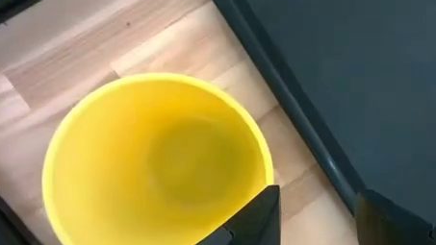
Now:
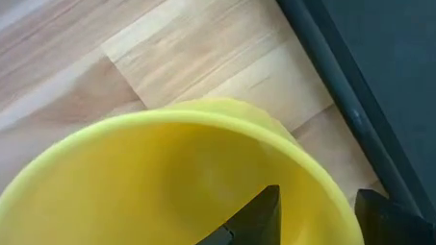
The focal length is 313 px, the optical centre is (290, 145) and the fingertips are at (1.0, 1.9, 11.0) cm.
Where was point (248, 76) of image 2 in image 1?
[216, 85]
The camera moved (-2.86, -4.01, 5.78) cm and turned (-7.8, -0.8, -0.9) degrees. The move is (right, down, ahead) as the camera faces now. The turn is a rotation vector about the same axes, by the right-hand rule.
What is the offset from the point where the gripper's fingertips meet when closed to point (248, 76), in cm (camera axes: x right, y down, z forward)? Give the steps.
In image 1: (216, 85)
Lens distortion: small
With the camera's turn undone = (216, 85) rotated by (7.8, 0.8, 0.9) degrees = (219, 38)
Disparity in y = 38 − 76 = -38 px
Pixels from centre = 38 − 145 = -107 px
Depth = (focal length × move down − pixels from centre × move ahead) / disparity = (313 × (-4.01) − (-107) × 5.78) / (-38) = (-1255.13 − (-618.46)) / (-38) = -636.67 / (-38) = 16.8 cm
Right of the camera = (x − centre x) × depth / focal length = (248 − 290) × 16.8 / 313 = -2.3 cm
Down from the camera = (y − centre y) × depth / focal length = (76 − 145) × 16.8 / 313 = -3.7 cm
Offset = (right, down, depth) − fingertips = (-2.3, -3.7, 16.8) − (1.0, 1.9, 11.0) = (-3.3, -5.6, 5.8) cm
Between the fingers? no
